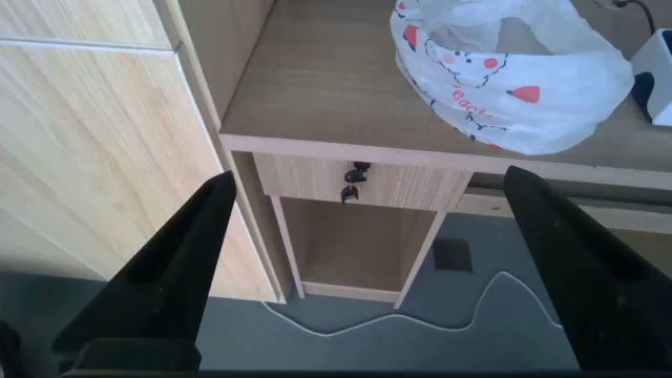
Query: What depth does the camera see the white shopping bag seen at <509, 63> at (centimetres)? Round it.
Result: 31 centimetres
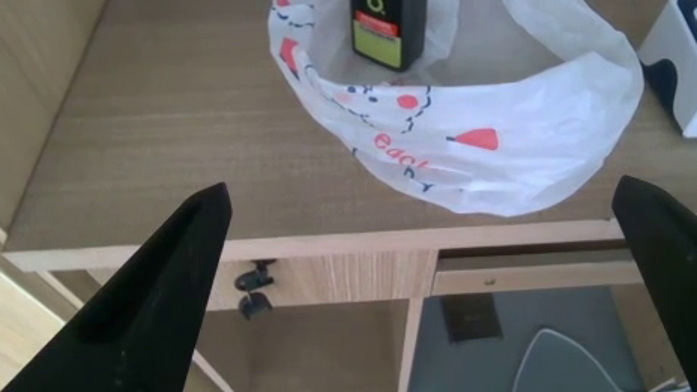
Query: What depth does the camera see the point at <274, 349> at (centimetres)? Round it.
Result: 90 centimetres
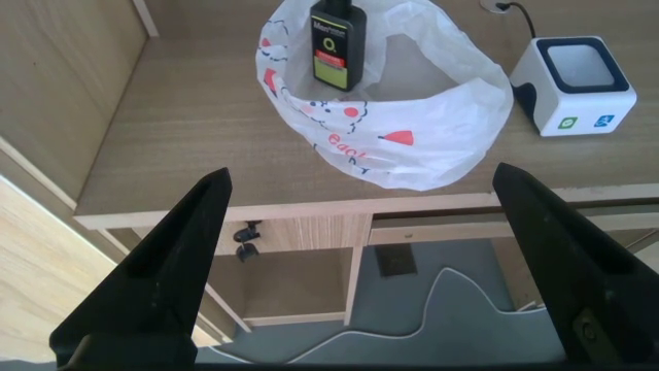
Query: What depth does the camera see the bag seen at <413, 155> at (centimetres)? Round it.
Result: 31 centimetres
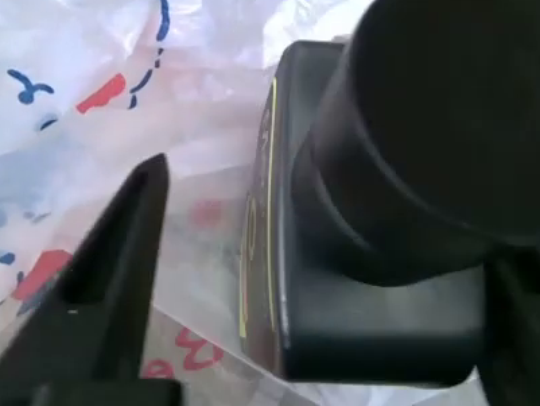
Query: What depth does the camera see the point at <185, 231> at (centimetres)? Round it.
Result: 17 centimetres
